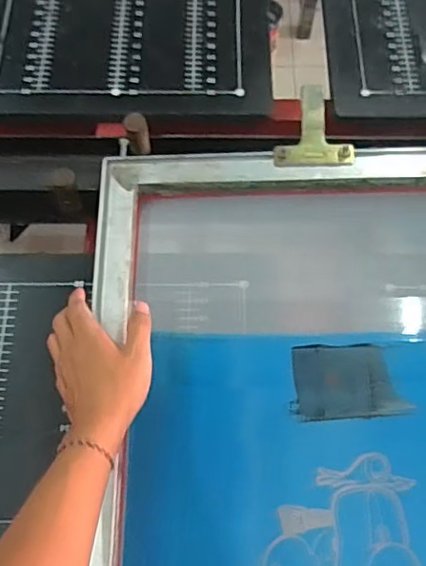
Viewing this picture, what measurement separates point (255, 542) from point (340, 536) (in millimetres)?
75

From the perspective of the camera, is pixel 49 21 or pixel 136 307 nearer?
pixel 136 307

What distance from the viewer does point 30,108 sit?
0.72 metres

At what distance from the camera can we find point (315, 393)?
0.53 meters

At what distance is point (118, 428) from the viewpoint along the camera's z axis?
437 mm

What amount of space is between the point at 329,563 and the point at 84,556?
22.2 cm

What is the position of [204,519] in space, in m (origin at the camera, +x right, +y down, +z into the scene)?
(-0.008, 0.219, 0.484)

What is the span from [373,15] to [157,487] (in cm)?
67.2

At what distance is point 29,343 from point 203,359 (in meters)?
0.19

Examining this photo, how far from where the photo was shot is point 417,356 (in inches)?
20.86

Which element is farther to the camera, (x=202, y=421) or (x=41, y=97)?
(x=41, y=97)

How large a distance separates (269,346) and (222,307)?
0.08m

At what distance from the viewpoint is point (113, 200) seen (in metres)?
0.59

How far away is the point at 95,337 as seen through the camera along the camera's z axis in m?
0.48

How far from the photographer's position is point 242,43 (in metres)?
0.76

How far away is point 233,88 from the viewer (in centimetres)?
73.2

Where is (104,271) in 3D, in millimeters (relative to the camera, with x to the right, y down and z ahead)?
(-111, -9, 564)

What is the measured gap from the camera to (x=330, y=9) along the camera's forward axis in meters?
0.80

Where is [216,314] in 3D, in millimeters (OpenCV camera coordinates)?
(4, 37, 591)

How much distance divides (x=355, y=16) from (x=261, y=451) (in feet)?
1.97

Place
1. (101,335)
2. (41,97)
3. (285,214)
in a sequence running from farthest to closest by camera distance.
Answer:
(41,97) > (285,214) > (101,335)

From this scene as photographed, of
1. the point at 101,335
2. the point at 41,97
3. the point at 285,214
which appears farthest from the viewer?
the point at 41,97

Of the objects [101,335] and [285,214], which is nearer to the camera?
[101,335]
